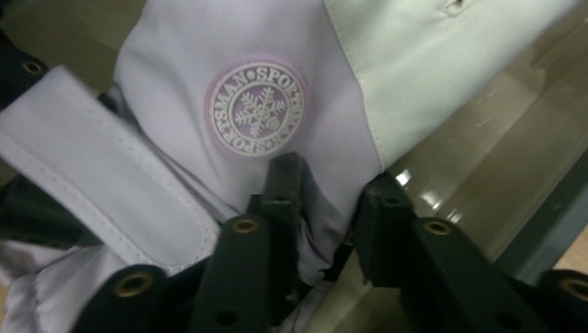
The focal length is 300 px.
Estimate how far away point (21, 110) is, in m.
0.080
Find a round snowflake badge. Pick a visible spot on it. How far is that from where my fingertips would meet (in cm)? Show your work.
Where the fingertips would meet: at (317, 183), depth ≈ 11.2 cm
Round snowflake badge: at (257, 108), depth ≈ 8.3 cm
Forward = object depth - fingertip depth = 8.3 - 11.2 = -2.9 cm
Right of the fingertips ≈ -1.9 cm
Down from the fingertips ≈ -2.2 cm
Total distance = √(forward² + right² + down²) = √((-2.9)² + (-1.9)² + (-2.2)²) = 4.1 cm
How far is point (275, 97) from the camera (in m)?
0.082
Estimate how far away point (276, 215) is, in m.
0.070
